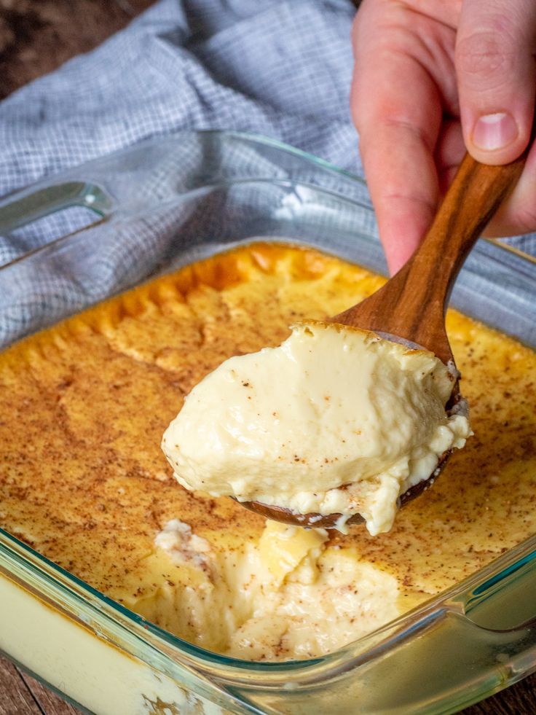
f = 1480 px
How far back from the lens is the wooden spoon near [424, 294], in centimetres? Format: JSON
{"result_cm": 44.0}
